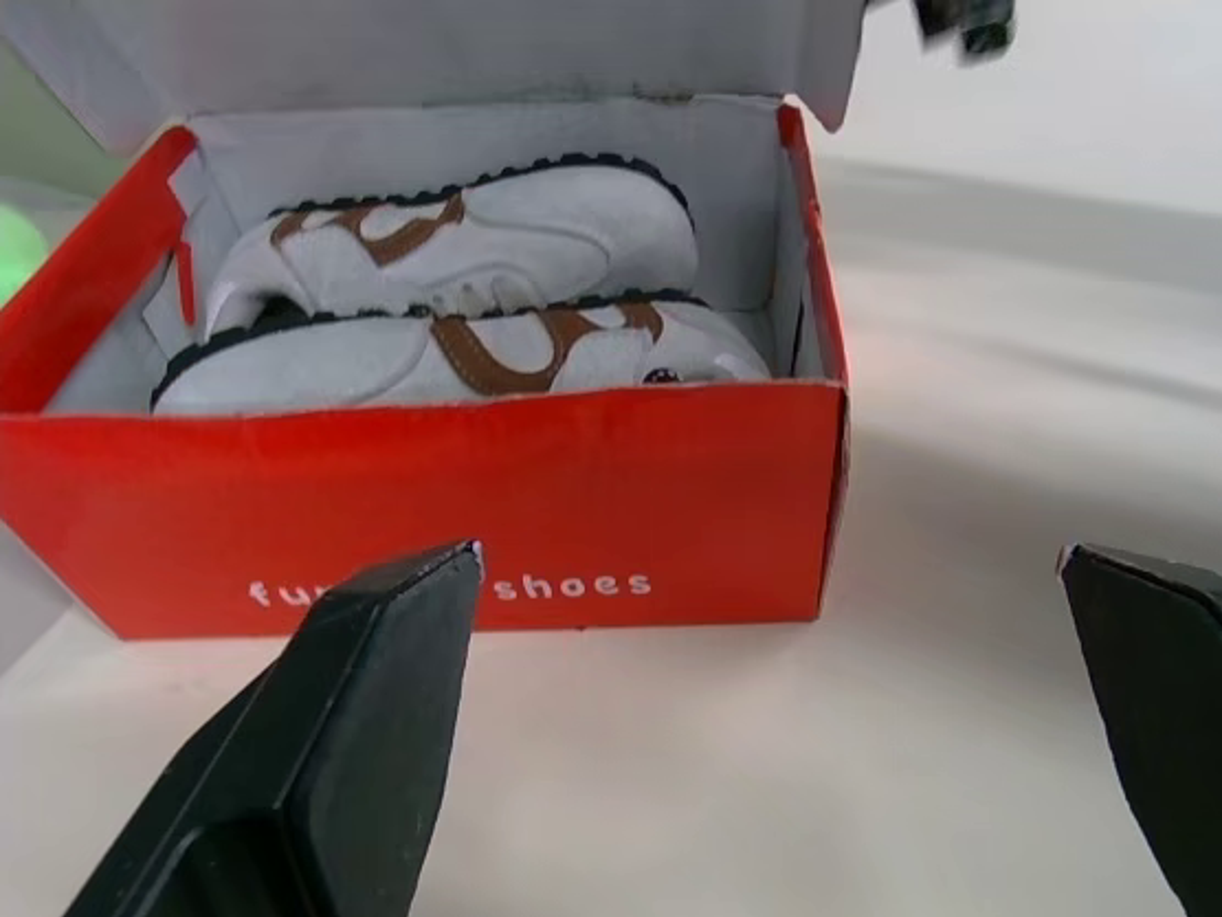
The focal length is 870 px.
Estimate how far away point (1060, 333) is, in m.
0.310
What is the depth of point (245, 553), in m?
0.211
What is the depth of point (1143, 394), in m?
0.287
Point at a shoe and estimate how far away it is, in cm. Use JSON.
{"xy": [568, 229], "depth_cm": 26.1}
